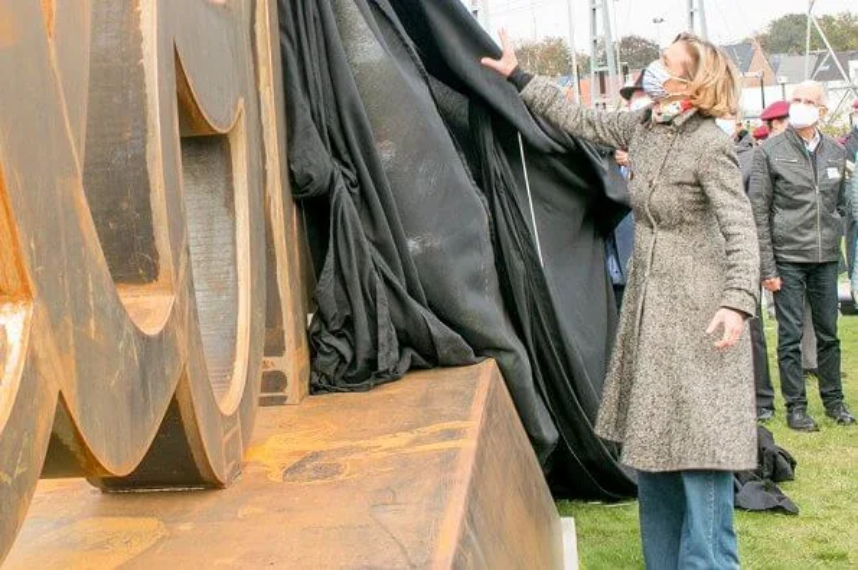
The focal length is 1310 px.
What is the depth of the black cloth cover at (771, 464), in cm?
537.5
